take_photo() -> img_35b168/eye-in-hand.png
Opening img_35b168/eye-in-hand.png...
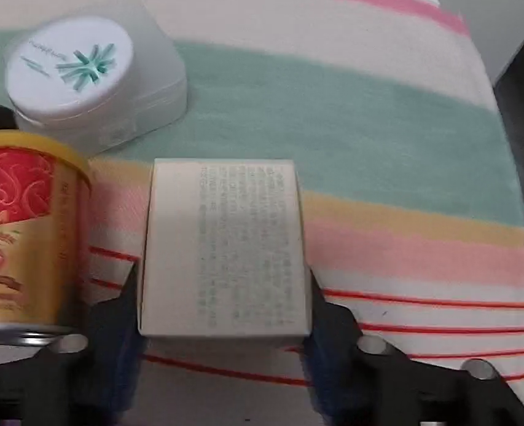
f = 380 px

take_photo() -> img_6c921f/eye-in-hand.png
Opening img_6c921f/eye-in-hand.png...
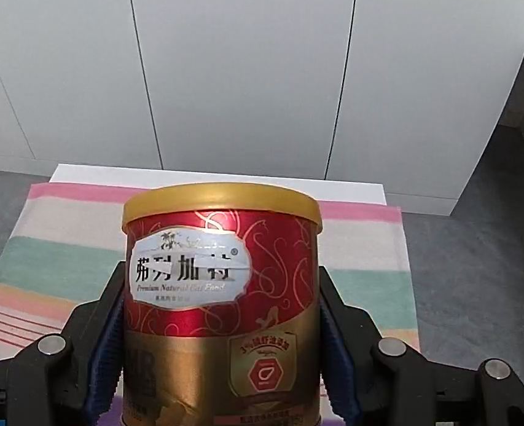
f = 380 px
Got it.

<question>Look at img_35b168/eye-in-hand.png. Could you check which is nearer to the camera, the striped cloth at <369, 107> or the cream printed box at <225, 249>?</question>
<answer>The cream printed box</answer>
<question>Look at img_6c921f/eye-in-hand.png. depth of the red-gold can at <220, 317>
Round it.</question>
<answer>0.08 m</answer>
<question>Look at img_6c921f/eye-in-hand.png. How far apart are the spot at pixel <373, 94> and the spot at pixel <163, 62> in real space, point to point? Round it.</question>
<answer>0.47 m</answer>
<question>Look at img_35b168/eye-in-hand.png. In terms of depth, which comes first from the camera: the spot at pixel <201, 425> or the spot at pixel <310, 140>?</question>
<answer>The spot at pixel <201, 425></answer>
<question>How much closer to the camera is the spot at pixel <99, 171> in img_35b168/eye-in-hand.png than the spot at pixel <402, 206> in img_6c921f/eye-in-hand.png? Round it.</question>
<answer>0.91 m</answer>
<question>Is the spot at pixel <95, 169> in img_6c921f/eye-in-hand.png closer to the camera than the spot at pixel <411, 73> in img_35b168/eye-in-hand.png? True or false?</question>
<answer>False</answer>
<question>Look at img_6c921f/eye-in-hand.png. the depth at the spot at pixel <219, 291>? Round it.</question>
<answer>0.08 m</answer>
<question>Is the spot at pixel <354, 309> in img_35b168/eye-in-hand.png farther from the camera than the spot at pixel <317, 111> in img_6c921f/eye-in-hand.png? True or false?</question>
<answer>False</answer>
